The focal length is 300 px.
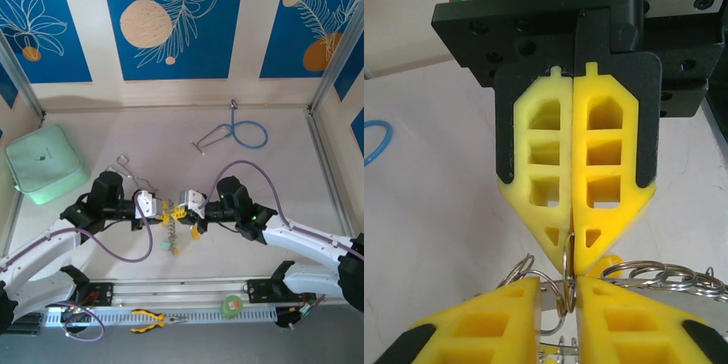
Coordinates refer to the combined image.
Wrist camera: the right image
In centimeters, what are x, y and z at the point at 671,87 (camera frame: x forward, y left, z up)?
(12.5, -5.3, 4.0)

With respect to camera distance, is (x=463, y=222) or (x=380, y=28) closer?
(x=463, y=222)

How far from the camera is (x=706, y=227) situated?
0.280 metres

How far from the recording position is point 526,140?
0.095 m

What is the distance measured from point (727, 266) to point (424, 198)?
36.0cm

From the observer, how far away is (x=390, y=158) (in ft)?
1.587

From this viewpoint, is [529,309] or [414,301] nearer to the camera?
[529,309]

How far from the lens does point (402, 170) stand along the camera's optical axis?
1.496 ft

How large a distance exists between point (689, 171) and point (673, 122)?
0.081 meters

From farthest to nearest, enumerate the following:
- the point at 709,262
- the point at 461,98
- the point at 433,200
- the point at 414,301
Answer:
the point at 461,98, the point at 433,200, the point at 414,301, the point at 709,262

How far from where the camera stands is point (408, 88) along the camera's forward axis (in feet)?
2.039

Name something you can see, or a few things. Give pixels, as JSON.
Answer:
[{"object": "silvery keyring", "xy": [689, 303]}]

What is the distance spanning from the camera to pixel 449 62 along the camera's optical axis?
64.5 centimetres

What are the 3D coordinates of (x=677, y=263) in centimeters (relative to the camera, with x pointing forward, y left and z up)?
(26.6, -11.9, -7.4)

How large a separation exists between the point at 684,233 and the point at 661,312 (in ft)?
0.786

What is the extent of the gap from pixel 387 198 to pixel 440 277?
17.0 cm

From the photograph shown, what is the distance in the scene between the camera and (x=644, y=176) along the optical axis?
0.088 meters

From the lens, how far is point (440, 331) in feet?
0.211
